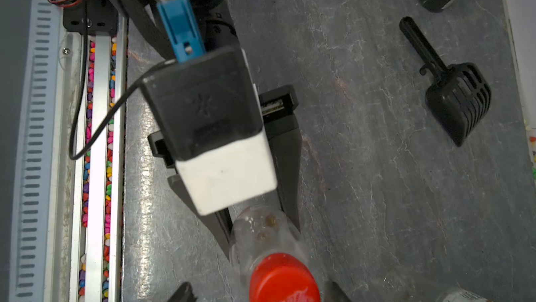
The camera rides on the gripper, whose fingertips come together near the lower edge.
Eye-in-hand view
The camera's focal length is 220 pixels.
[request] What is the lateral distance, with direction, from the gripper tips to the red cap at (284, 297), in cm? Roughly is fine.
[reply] right by 1
